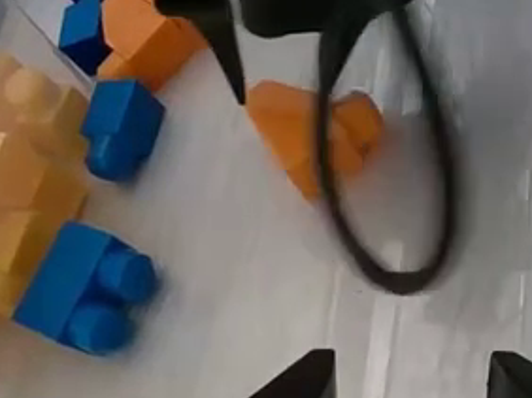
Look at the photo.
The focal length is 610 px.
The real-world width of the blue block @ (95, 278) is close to 5 cm.
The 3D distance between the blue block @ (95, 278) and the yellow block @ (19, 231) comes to 6 cm.
